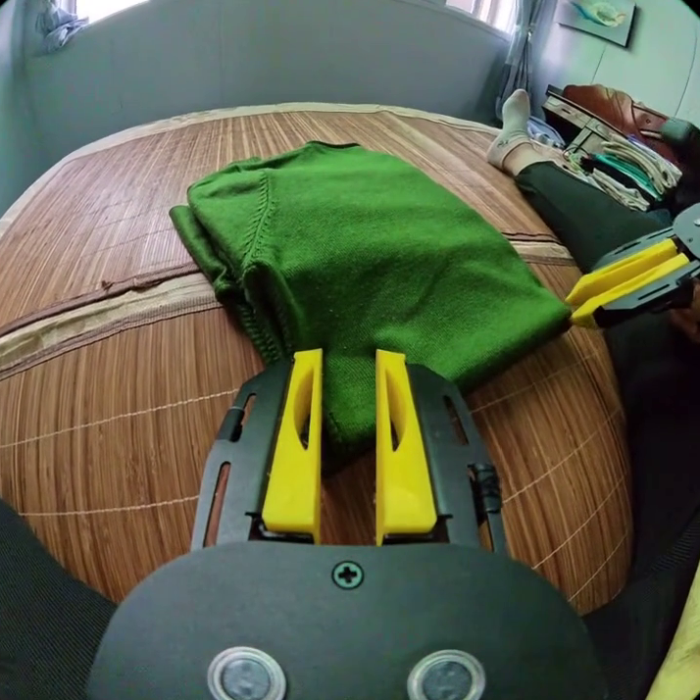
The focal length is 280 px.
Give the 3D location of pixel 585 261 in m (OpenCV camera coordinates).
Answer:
(0.370, -0.142, 0.328)

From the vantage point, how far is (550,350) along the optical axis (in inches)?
9.45

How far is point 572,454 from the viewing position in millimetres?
186

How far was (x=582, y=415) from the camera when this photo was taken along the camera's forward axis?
0.684 ft

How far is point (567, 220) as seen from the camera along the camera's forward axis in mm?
364

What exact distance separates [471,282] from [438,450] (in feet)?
0.610

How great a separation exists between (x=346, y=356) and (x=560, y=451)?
200mm

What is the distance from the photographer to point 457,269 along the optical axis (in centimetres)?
22.5

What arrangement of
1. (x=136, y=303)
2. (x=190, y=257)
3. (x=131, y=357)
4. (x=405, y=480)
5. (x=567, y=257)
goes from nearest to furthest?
(x=405, y=480) < (x=131, y=357) < (x=136, y=303) < (x=190, y=257) < (x=567, y=257)

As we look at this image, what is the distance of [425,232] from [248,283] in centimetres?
16.4

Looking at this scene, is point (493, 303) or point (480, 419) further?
point (493, 303)

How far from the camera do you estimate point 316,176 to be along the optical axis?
0.879 ft

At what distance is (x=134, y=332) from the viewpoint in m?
0.188

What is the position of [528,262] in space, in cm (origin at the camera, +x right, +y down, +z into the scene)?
(24.1, -12.0, 31.8)

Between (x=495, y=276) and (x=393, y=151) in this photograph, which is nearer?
(x=495, y=276)

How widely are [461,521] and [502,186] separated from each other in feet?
2.118

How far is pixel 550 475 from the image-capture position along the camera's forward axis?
0.175 metres

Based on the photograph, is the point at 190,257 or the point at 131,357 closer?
the point at 131,357

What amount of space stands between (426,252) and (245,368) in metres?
0.173

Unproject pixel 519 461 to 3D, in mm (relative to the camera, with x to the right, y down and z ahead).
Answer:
(130, 84, 178)

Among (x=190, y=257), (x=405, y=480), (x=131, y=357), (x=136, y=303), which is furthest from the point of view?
(x=190, y=257)

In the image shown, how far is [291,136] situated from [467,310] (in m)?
0.550

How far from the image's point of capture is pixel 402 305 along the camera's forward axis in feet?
0.668
